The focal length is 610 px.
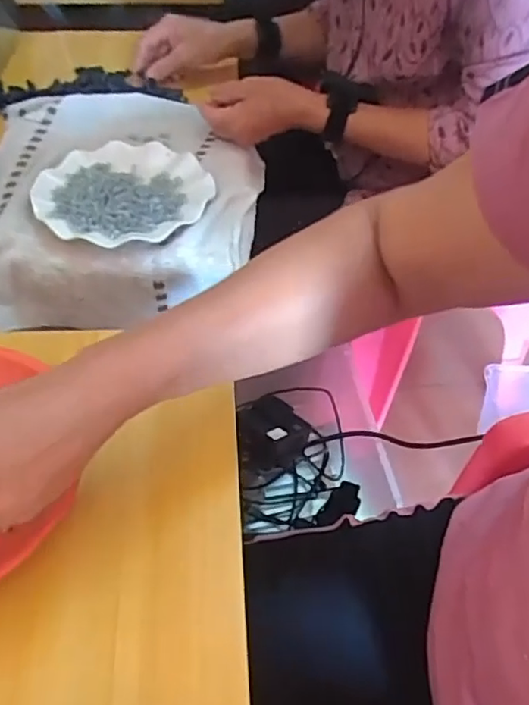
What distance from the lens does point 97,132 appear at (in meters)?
0.78

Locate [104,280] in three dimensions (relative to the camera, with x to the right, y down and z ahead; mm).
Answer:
(-159, -72, 604)

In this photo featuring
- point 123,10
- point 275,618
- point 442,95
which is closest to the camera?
point 275,618

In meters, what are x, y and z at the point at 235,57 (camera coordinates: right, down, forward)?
(-0.042, -0.424, 0.877)

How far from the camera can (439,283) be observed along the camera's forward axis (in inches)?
14.02

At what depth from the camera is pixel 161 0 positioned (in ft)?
3.74

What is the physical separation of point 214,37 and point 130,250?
430 mm

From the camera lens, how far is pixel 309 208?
2.512 feet

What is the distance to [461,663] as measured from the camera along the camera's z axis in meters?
0.37

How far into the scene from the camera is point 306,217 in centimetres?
76.6

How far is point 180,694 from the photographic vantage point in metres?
0.32

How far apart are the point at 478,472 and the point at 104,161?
0.51 meters

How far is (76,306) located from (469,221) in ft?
1.37

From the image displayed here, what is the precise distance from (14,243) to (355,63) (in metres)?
0.45

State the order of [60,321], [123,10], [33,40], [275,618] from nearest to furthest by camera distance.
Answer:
[275,618], [60,321], [33,40], [123,10]

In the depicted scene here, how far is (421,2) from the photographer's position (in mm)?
618

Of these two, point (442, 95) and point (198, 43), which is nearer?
point (442, 95)

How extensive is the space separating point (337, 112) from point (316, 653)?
0.55 metres

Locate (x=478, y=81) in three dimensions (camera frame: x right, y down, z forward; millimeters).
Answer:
(219, -277, 624)

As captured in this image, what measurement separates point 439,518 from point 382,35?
0.51m

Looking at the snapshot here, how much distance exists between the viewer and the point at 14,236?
59.2cm

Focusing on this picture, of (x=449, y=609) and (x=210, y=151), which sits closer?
(x=449, y=609)

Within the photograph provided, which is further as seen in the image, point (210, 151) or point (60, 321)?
point (210, 151)
